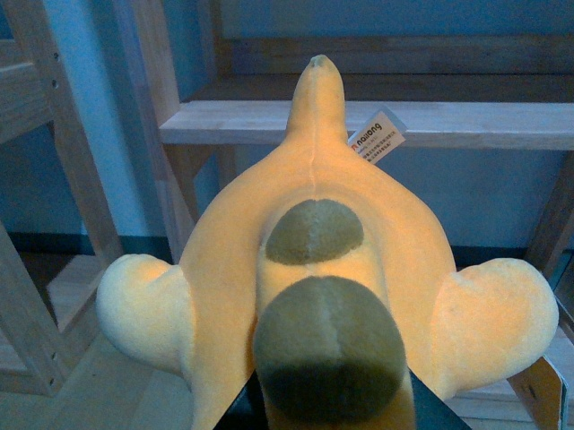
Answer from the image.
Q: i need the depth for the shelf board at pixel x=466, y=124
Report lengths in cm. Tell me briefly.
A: The z-distance from the camera to the shelf board at pixel x=466, y=124 is 35.3 cm.
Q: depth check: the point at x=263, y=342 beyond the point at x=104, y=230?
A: No
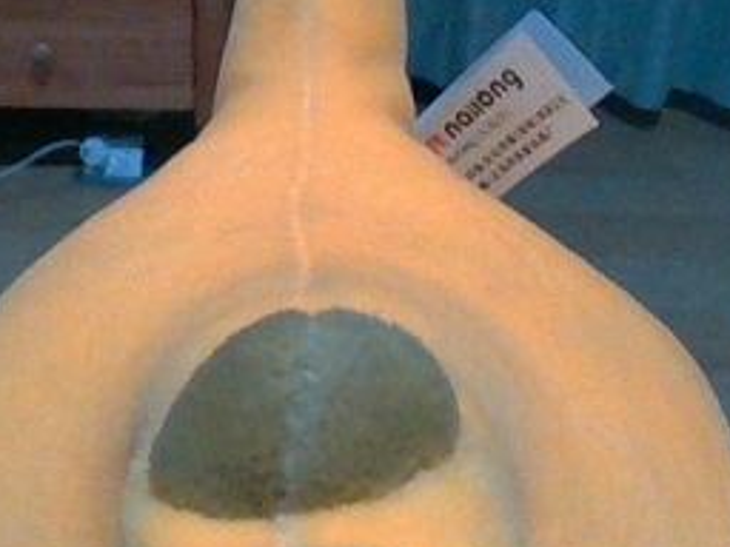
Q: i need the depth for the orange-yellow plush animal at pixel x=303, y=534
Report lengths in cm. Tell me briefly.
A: The z-distance from the camera to the orange-yellow plush animal at pixel x=303, y=534 is 7.3 cm.
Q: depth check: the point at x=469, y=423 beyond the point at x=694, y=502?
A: No
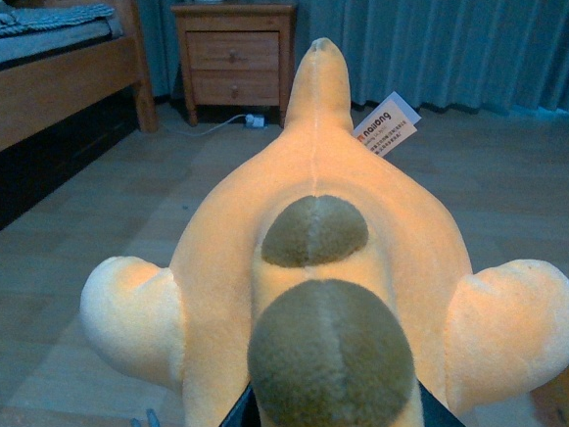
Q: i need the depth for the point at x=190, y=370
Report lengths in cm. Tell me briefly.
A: The z-distance from the camera to the point at x=190, y=370 is 12.0 cm.
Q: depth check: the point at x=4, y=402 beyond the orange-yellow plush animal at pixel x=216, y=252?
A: Yes
